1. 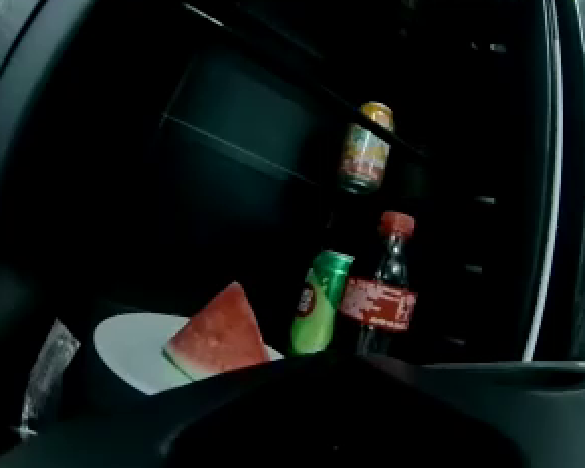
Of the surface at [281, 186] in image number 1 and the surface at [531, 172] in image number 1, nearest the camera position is the surface at [531, 172] in image number 1.
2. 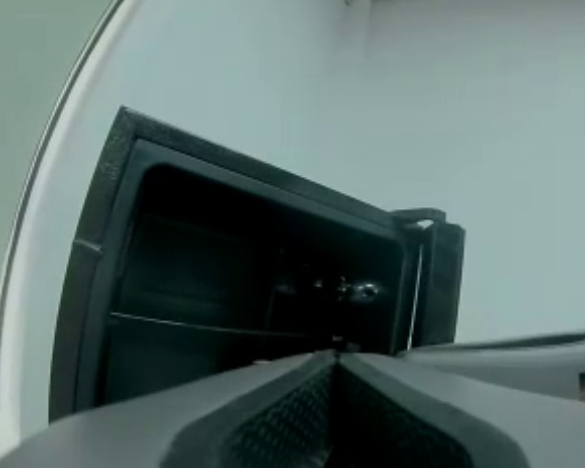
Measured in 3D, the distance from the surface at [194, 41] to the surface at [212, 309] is 760 mm.
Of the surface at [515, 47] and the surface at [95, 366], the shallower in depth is the surface at [95, 366].
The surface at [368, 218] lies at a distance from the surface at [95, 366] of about 296 mm.
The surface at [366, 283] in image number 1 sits 222 mm from the camera.
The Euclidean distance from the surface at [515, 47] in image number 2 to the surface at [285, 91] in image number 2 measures 1132 mm.
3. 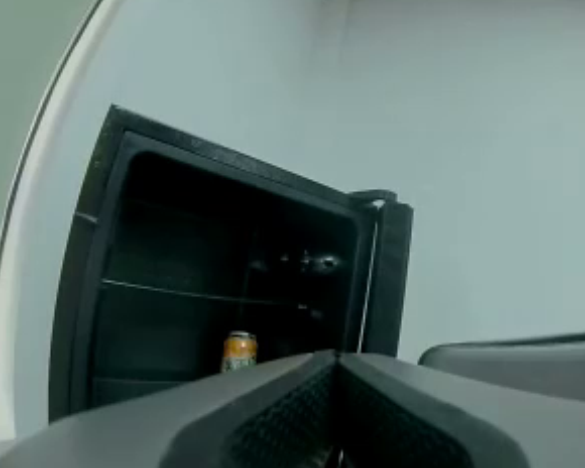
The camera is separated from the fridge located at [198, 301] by 617 mm.
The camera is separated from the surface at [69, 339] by 245 mm.
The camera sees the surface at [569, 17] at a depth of 936 mm.
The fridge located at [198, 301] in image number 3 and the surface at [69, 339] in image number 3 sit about 374 mm from each other.
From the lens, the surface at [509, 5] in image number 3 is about 1099 mm away.
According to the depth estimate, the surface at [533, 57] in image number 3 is 1019 mm from the camera.
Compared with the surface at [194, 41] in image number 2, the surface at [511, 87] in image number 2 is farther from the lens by 244 mm.
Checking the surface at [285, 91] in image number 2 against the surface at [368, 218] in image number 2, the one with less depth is the surface at [368, 218] in image number 2.
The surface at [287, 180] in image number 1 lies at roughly 427 mm from the camera.
